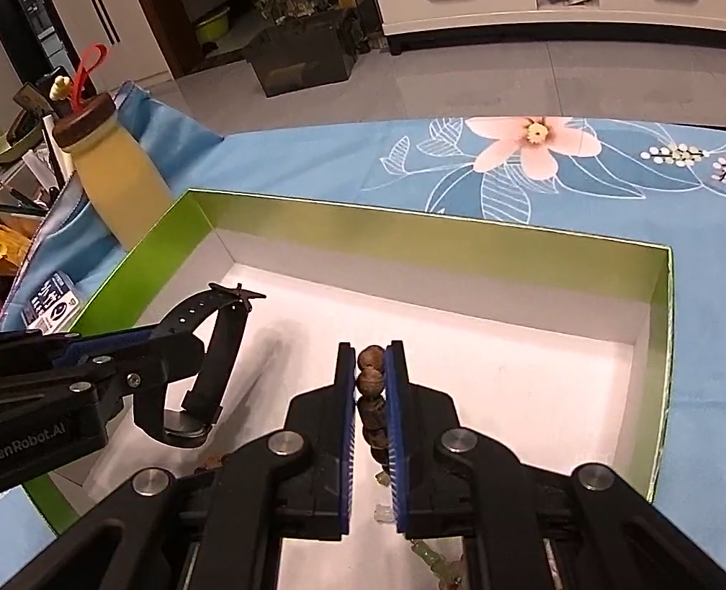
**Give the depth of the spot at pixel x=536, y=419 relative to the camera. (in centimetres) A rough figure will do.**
19 centimetres

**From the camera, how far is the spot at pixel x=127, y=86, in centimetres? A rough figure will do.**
35 centimetres

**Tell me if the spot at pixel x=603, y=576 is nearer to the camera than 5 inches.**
yes

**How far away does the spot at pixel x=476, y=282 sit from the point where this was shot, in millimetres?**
209 millimetres

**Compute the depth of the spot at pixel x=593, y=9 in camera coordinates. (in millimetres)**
1184 millimetres

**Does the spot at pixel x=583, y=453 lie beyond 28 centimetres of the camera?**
no

